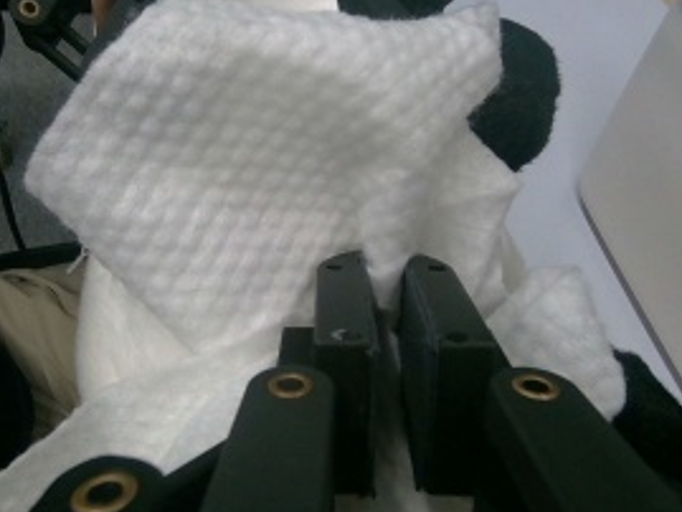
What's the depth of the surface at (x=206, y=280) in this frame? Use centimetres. 11
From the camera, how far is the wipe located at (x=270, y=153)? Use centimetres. 11
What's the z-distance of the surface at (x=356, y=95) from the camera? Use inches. 4
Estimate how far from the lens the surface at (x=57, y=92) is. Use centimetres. 139
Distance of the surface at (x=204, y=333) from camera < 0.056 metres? Nope
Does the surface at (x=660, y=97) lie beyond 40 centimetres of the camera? Nope
